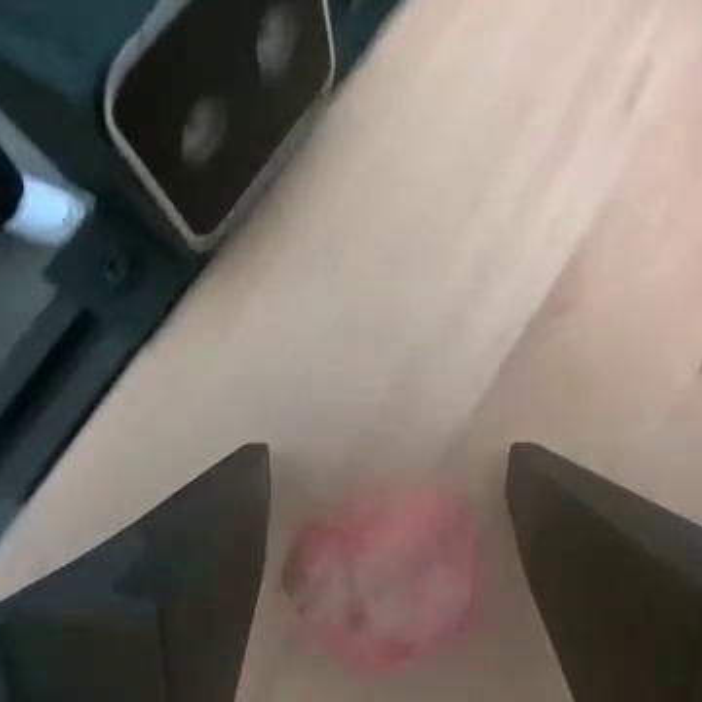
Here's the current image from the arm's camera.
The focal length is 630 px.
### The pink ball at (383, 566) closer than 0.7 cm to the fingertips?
no

